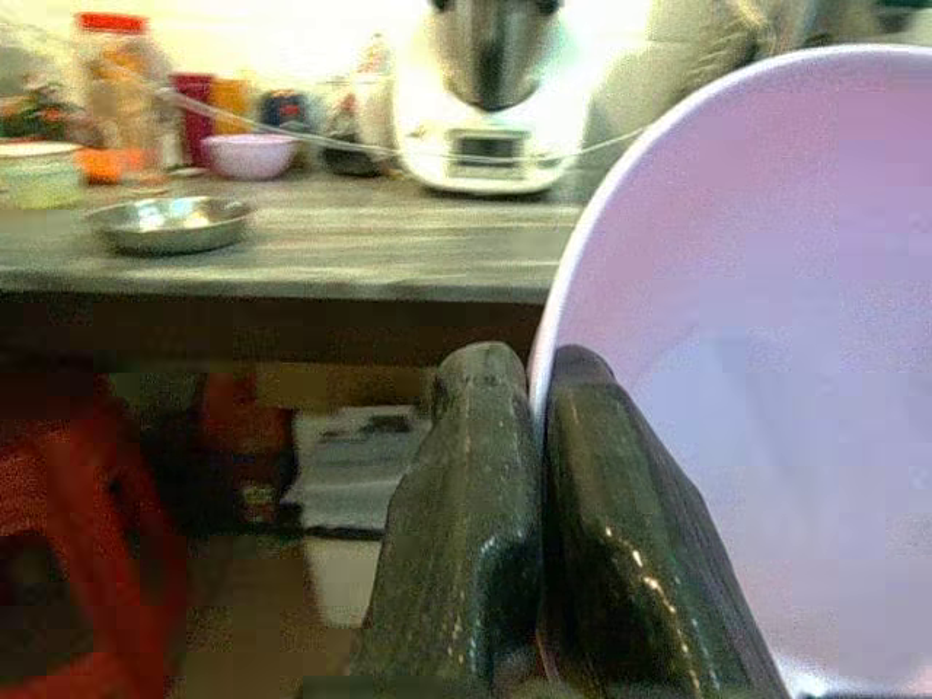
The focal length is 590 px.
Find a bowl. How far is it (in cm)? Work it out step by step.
Pixel: (243, 156)
Edges: (210, 157), (291, 157)
Size in pixels = 291 - 210 = 81 px
Physical size ≈ 12.8 cm
Distance = focal length * physical size / size in pixels = 590 * 12.8 / 81 = 93.2 cm
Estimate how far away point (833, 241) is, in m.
0.12
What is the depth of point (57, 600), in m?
0.85
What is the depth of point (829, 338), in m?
0.13
